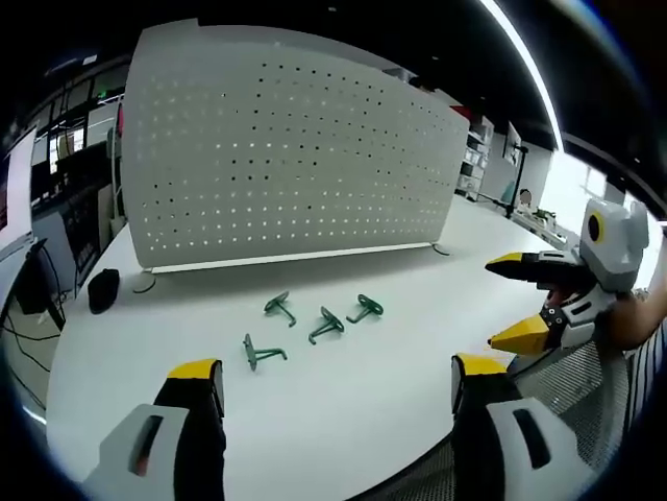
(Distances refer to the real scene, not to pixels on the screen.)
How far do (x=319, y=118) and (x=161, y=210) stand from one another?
0.29 metres

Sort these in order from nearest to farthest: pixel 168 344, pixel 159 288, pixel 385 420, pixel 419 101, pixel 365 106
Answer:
1. pixel 385 420
2. pixel 168 344
3. pixel 159 288
4. pixel 365 106
5. pixel 419 101

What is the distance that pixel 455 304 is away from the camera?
0.36m

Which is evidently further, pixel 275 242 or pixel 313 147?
pixel 275 242

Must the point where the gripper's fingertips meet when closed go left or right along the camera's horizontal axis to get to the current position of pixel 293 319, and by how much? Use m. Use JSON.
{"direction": "left", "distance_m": 0.052}

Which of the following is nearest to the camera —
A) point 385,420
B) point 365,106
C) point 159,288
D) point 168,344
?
point 385,420

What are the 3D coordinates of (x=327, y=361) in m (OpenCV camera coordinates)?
(-0.009, 0.119, 0.232)

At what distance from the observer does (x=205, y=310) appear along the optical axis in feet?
0.86

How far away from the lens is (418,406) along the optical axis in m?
0.19

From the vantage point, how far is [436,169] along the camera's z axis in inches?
17.65

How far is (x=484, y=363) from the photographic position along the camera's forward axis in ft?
0.24

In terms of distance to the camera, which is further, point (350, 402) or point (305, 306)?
point (305, 306)

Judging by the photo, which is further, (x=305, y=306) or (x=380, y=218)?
(x=380, y=218)

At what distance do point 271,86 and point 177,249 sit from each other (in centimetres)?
29.7

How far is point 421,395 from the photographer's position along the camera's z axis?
0.656 ft

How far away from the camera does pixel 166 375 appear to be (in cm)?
16.3

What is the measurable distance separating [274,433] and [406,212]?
472 mm

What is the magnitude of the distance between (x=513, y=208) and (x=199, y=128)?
226.7 cm

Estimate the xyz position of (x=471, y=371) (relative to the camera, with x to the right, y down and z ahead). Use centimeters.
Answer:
(5.9, 4.9, 7.2)

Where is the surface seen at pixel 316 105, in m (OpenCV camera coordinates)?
(-0.029, -0.233, 0.283)

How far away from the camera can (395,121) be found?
0.35 m

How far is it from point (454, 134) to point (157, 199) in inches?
24.47

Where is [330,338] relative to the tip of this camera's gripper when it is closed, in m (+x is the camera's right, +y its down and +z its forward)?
(-0.003, 0.051, 0.139)

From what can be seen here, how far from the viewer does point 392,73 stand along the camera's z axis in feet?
6.87

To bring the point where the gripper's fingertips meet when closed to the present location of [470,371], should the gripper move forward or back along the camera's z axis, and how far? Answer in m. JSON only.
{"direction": "back", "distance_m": 0.052}

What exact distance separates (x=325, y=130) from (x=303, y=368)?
0.34 m

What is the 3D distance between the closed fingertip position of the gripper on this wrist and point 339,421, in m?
0.12
